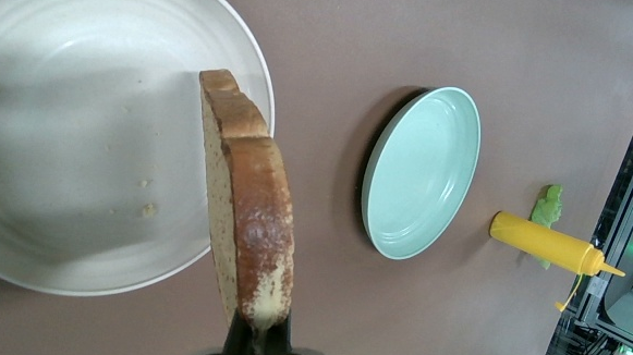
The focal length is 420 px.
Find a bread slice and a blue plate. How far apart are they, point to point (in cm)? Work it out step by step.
Bread slice: at (248, 202), depth ≈ 12.6 cm
Blue plate: at (423, 160), depth ≈ 48.7 cm
Difference in the image plane ≈ 16.9 cm
Depth difference = 48.7 − 12.6 = 36.1 cm
Total distance = √(difference in the image plane² + depth difference²) = √(16.9² + 36.1²) = 39.9 cm
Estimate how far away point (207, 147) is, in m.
0.20
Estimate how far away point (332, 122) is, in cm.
37.9
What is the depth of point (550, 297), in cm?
113.4
